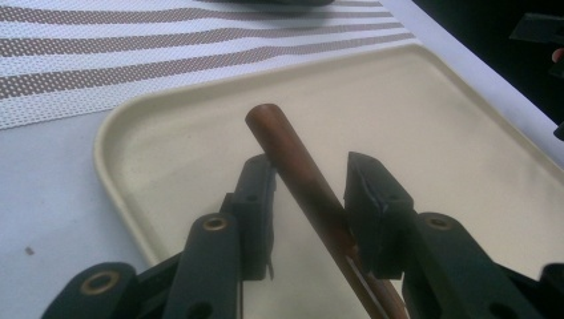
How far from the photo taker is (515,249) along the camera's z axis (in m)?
0.207

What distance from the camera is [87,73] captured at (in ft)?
0.453

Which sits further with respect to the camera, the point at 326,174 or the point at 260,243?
the point at 326,174

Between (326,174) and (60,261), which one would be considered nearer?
(60,261)

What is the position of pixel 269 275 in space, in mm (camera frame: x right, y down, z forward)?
(-5, 48, 118)

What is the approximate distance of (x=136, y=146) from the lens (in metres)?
0.124

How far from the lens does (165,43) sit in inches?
6.85

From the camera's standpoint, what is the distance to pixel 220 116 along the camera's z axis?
0.155 m

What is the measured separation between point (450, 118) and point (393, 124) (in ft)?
0.320

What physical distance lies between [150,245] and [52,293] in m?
0.030

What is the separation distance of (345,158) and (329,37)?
152mm

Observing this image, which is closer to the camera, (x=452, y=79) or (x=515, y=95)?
(x=452, y=79)

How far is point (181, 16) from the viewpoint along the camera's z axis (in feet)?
0.642

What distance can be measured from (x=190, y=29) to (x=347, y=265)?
17.7cm

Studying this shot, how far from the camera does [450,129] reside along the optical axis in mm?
275

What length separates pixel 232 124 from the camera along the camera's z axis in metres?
0.156

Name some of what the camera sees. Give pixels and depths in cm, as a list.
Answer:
- brown wooden handle [293,160]: 8.9 cm

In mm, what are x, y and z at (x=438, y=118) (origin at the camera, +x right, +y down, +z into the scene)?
(150, -39, 276)
